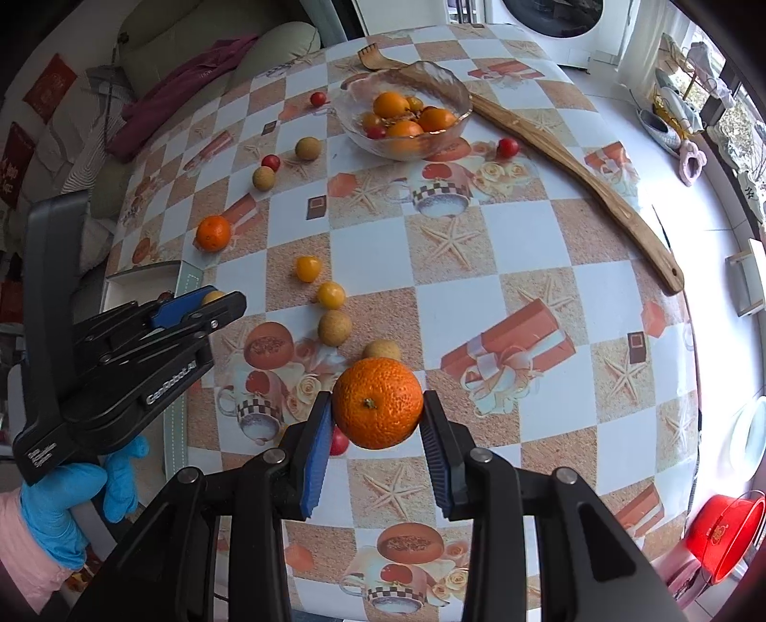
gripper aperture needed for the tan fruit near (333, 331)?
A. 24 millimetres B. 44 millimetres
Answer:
A. 24 millimetres
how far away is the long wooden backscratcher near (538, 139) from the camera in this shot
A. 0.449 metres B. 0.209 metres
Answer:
B. 0.209 metres
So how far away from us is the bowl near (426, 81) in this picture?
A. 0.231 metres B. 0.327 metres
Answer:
A. 0.231 metres
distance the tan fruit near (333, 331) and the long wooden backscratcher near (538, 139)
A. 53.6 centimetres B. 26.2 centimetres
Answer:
B. 26.2 centimetres
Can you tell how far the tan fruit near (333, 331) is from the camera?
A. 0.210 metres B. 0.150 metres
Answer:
A. 0.210 metres
